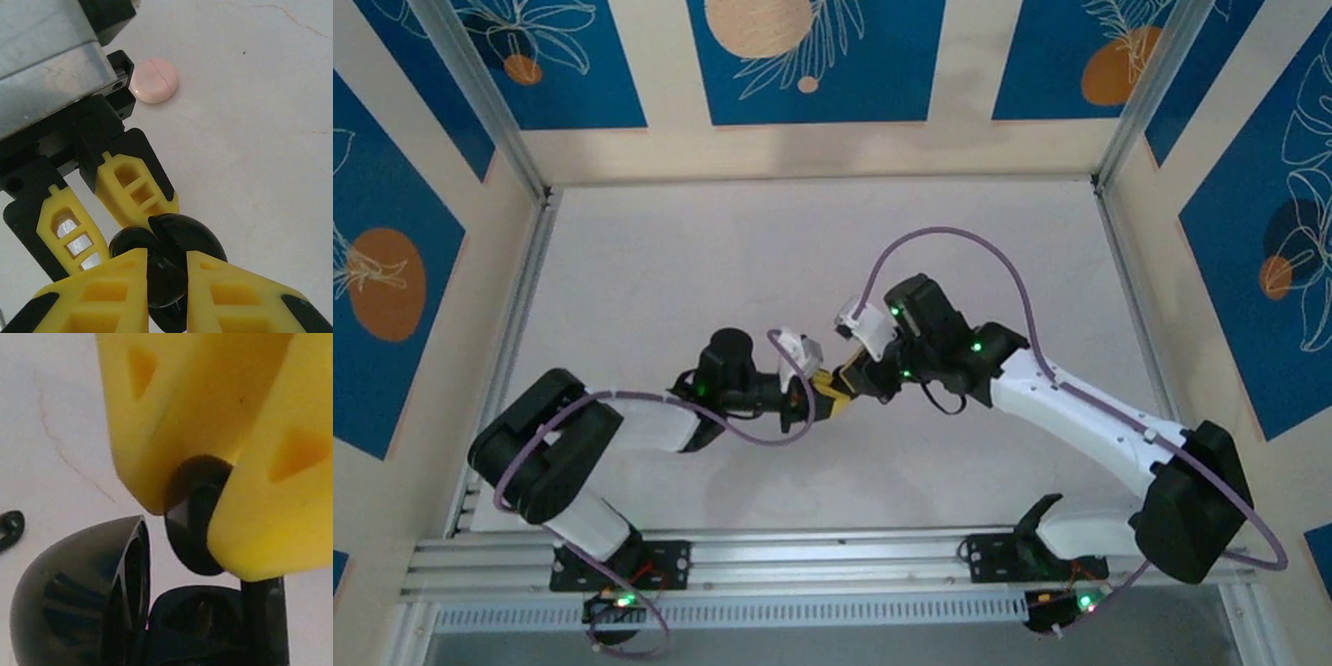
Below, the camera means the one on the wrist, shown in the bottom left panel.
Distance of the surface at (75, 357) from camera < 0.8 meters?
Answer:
yes
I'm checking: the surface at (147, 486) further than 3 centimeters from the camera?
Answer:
yes
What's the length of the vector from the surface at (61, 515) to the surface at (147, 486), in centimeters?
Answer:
24.2 centimeters
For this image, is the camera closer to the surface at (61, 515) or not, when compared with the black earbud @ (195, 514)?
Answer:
no
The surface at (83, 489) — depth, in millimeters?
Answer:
325 millimeters
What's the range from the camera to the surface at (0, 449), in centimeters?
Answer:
33.2 centimeters
